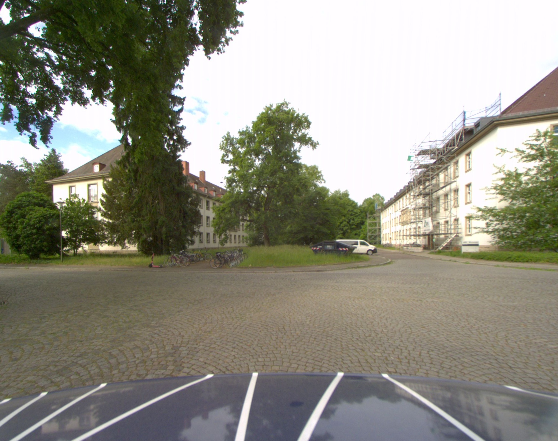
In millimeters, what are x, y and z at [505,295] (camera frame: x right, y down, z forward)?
(6379, 2191, 7678)

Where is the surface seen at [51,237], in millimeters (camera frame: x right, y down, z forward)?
(-21788, 1530, 22058)

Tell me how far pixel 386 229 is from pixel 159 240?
7176cm

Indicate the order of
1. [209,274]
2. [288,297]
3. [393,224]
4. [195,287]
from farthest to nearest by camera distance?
[393,224]
[209,274]
[195,287]
[288,297]

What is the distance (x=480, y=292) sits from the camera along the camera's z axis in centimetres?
836

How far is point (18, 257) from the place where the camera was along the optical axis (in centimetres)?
2363

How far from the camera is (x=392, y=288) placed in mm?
8753

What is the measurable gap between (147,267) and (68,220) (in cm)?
1194

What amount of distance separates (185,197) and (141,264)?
25.0 feet

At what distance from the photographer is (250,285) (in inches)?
387

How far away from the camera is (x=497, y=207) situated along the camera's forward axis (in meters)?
24.9

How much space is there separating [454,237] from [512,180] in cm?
1526

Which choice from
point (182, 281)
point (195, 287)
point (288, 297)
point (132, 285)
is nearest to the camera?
point (288, 297)

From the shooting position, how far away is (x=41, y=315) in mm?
5716

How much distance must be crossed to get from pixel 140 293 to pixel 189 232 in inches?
761

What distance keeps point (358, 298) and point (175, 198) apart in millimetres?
21594

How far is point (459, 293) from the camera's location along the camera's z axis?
322 inches

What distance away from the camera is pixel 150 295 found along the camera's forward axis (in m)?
7.77

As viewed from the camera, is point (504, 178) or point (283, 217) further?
point (283, 217)

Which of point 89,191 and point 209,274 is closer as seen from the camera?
point 209,274

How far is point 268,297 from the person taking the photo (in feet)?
24.4

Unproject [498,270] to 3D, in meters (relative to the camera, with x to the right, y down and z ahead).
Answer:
(11.72, 2.79, 14.67)

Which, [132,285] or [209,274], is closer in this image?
[132,285]
